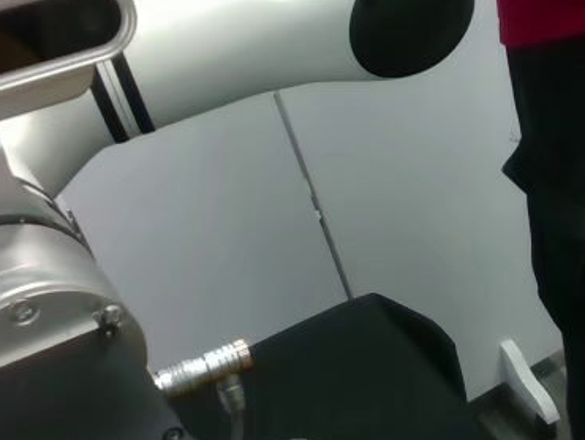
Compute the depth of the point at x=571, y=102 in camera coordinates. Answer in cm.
Approx. 97.3cm.
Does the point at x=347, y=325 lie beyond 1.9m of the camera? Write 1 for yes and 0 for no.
0
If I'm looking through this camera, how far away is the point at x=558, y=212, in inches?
Approx. 40.9in.
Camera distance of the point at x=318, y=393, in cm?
Approx. 77.0cm.
